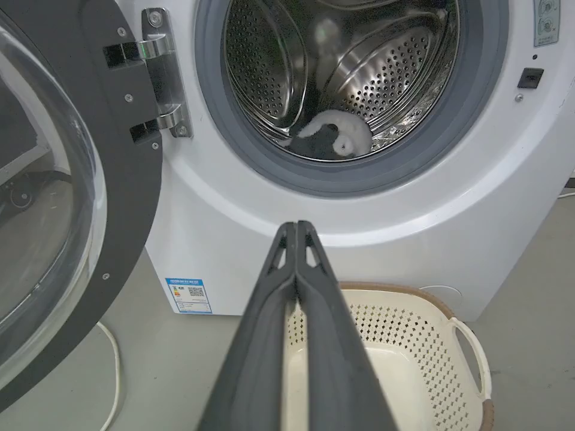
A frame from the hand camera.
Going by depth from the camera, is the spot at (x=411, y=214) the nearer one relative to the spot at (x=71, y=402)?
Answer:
Yes
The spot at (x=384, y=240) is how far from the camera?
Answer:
Maybe 0.443 metres.
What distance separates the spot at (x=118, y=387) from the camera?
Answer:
Somewhere near 0.515 metres.
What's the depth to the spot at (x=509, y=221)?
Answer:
Looks like 0.405 metres.
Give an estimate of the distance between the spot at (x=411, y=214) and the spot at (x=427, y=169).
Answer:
It comes to 0.073 metres.
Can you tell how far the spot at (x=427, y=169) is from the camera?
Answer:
Around 0.390 metres.
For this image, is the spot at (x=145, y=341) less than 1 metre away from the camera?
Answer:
Yes
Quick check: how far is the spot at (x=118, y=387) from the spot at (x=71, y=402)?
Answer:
Estimated: 0.081 metres.
